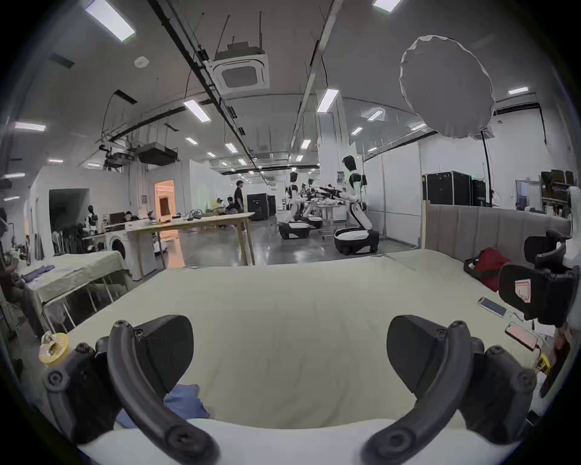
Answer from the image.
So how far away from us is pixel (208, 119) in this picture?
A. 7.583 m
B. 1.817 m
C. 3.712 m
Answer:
C.
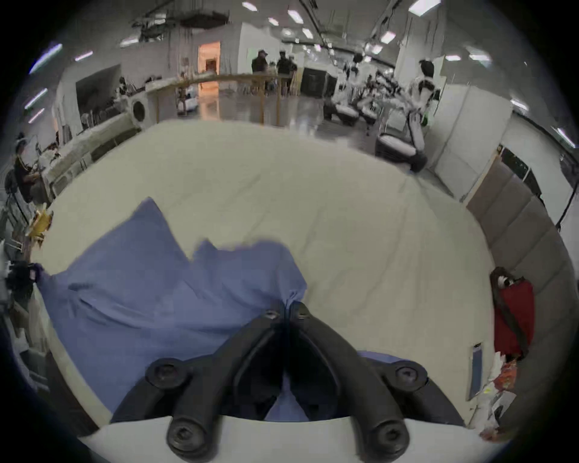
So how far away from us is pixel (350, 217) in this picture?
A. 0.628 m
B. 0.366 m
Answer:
B.
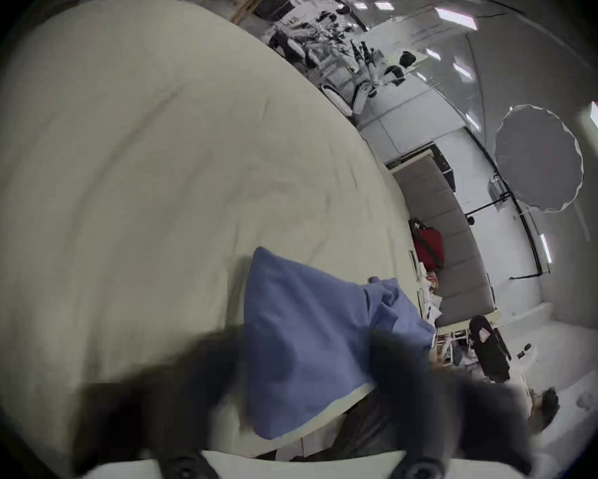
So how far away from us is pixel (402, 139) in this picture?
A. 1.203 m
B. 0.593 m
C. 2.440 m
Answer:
C.
